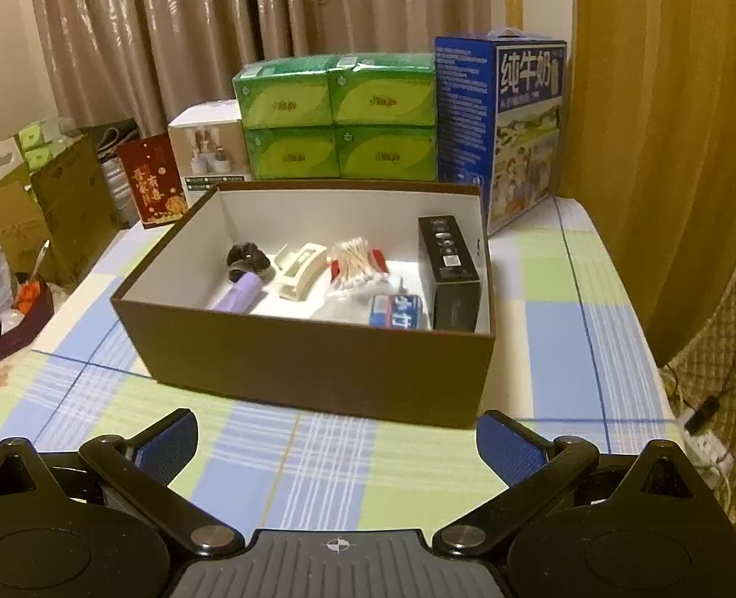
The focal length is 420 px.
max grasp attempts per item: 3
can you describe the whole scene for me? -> a brown box with a white inside sits open on a table, holding a cream hair clip, cotton swabs, a purple item, a dark bunched item and a black box. behind it are green packs, a blue carton and a few other packages in front of curtains. the two jaws of a black gripper reach in from the bottom.
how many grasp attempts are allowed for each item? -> 3 attempts
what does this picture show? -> an open brown box holding a few small personal items sits on a checked tablecloth, with a gripper in the foreground and packages behind it.
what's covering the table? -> a checked cloth in blue, green and white
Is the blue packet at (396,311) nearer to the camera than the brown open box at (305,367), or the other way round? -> the brown open box
